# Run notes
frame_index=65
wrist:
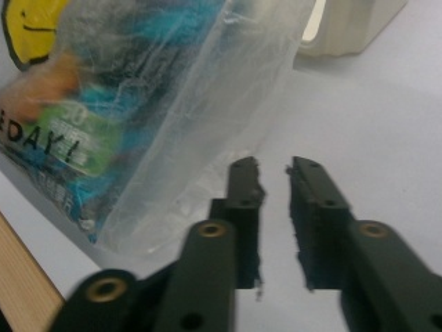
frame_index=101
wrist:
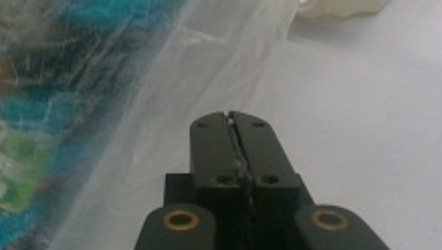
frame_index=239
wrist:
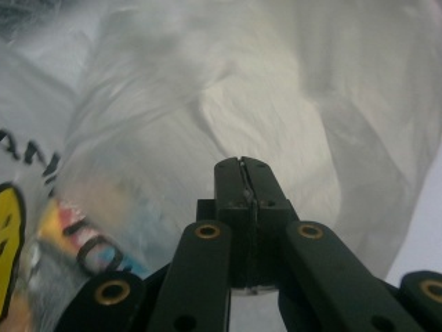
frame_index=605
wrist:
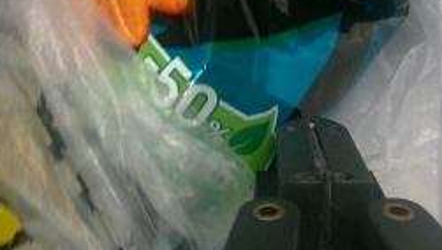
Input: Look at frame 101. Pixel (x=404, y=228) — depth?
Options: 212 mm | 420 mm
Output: 212 mm
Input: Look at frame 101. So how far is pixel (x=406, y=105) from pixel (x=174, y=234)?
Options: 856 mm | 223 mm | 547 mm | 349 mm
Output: 223 mm
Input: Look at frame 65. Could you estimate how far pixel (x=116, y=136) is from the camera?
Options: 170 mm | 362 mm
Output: 170 mm
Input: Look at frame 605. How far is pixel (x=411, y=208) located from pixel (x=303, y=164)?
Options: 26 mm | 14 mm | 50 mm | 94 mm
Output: 26 mm
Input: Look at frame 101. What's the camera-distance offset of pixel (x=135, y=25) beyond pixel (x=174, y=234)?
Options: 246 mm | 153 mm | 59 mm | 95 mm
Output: 95 mm
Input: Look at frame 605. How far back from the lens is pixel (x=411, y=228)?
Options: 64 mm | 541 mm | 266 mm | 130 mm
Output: 64 mm
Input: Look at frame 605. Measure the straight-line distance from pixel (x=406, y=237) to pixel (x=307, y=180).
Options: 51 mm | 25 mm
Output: 25 mm
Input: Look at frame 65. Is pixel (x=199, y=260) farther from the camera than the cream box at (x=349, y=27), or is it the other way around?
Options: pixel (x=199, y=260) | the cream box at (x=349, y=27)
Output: the cream box at (x=349, y=27)
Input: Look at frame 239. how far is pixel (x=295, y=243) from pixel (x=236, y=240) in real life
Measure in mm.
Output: 19 mm
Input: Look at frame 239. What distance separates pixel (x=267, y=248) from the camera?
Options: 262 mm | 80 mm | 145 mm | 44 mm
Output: 80 mm
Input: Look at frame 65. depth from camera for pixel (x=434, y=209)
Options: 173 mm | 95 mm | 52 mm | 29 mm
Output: 173 mm
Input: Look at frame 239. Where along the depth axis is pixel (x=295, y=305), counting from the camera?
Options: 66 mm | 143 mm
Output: 66 mm
